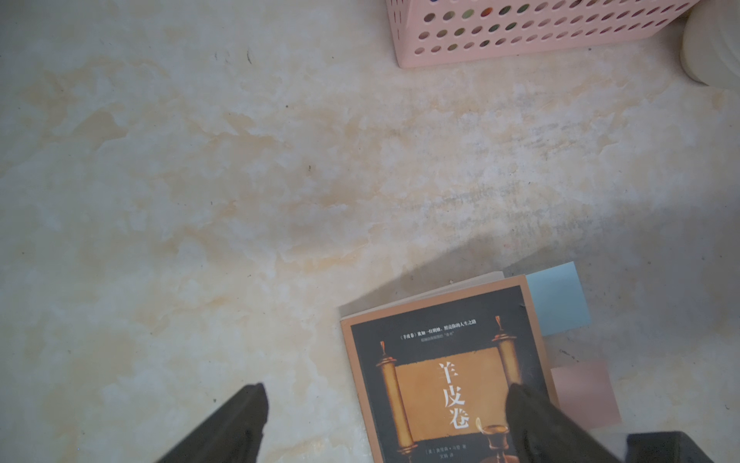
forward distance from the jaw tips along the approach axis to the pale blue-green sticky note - 11.3 cm.
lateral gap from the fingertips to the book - Right 4.7 cm.
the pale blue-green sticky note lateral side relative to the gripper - Right.
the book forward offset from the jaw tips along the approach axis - 7.2 cm.
